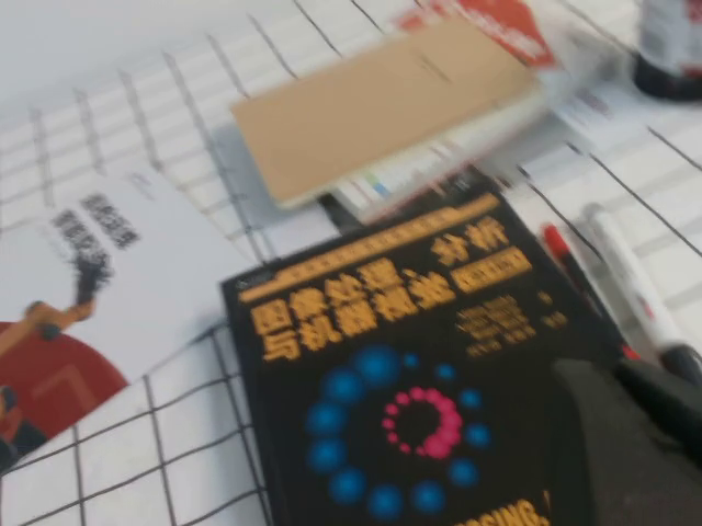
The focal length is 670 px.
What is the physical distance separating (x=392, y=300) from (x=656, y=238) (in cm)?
16.6

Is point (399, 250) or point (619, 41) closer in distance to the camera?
point (399, 250)

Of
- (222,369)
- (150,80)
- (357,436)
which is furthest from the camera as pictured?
(150,80)

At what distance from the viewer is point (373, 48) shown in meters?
0.577

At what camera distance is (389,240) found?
413 millimetres

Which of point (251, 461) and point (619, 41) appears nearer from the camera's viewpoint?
point (251, 461)

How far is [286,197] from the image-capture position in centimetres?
48.0

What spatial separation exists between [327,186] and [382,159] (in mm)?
45

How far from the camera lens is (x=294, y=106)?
55.1cm

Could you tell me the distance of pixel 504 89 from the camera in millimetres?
493

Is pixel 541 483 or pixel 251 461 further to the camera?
pixel 251 461

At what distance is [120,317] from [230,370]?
0.350ft

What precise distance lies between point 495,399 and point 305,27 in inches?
25.66

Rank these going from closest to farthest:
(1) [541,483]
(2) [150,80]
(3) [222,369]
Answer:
(1) [541,483], (3) [222,369], (2) [150,80]

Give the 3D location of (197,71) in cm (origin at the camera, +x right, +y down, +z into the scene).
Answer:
(-15.8, -20.1, 68.2)

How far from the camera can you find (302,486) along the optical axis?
320mm

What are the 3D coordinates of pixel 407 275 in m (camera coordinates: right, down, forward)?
(0.032, 0.004, 0.390)

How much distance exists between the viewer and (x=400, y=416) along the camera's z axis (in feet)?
1.083

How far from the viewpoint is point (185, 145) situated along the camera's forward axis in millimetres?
600

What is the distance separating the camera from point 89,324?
47.4 centimetres

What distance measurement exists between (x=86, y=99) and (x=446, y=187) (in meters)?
0.429

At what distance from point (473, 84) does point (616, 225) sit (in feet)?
0.543

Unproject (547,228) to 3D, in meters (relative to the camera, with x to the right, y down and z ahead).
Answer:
(0.122, -0.026, 0.421)
